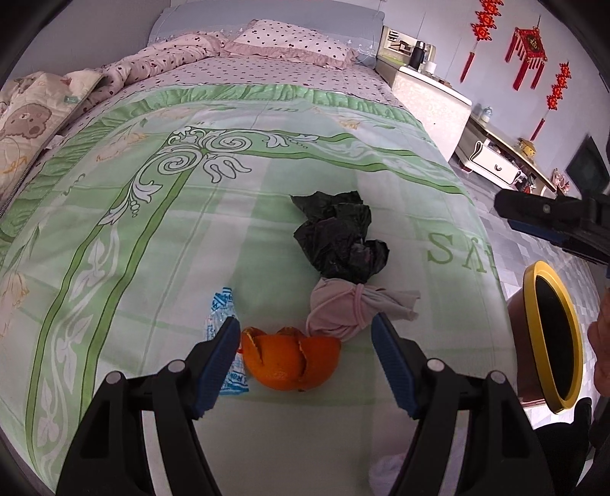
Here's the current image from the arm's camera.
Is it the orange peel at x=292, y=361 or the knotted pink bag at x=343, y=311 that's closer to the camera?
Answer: the orange peel
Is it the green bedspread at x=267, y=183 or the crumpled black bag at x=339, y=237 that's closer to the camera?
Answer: the crumpled black bag
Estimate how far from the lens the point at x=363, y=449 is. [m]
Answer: ~0.125 m
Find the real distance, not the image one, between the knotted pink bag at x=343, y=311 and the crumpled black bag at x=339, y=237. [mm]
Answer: ~56 mm
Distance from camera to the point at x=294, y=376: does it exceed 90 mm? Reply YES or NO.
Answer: YES
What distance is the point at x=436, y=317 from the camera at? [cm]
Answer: ~19.4 cm
